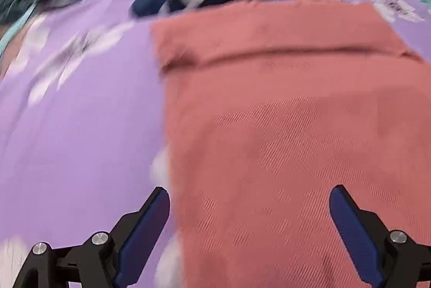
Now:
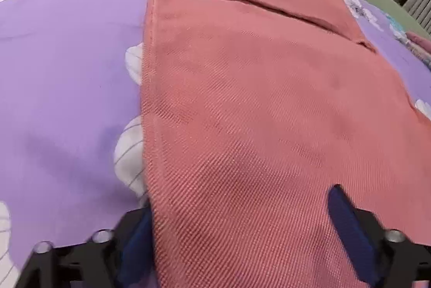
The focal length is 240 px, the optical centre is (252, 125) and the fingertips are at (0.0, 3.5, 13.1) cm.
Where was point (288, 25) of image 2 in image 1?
[321, 65]
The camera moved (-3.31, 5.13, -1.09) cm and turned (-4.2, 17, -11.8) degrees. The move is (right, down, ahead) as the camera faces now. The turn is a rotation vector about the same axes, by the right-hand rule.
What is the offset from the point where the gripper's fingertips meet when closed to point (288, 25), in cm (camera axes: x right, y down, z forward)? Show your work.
Same point in image 1: (321, 65)
Lens distortion: too large to triangulate
Depth by eye ≈ 28.2 cm
Right of the camera ≈ 4.5 cm
Down from the camera ≈ -12.7 cm
From the fingertips = (right, down, depth) − fingertips = (4.5, -12.7, 28.2) − (0.0, 3.5, 13.1) = (4.5, -16.2, 15.1) cm
Between the fingers? no
